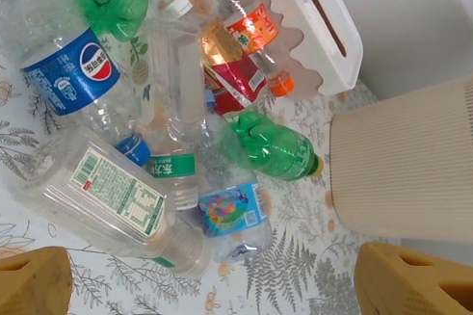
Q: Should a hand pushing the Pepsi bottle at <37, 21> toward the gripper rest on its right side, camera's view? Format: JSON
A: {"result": "no"}
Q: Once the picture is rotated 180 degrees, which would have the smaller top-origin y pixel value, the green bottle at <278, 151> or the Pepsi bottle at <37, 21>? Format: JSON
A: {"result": "the green bottle"}
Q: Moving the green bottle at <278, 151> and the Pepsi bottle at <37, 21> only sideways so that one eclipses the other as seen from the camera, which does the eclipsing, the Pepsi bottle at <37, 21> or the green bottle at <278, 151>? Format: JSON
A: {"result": "the Pepsi bottle"}
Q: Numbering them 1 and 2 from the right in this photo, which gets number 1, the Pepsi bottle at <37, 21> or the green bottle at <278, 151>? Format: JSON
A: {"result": "the green bottle"}
